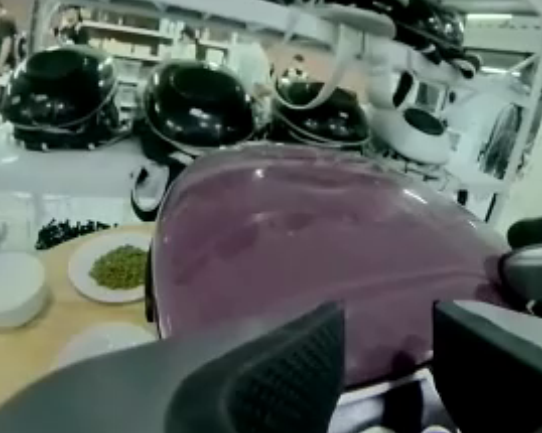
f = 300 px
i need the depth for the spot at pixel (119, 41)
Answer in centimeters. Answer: 445.1 centimeters
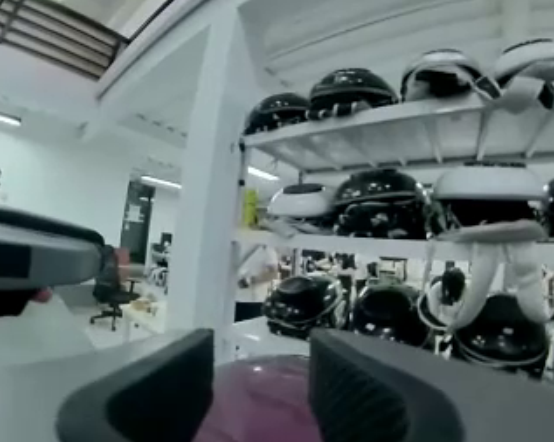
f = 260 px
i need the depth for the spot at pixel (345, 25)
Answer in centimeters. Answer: 150.7 centimeters
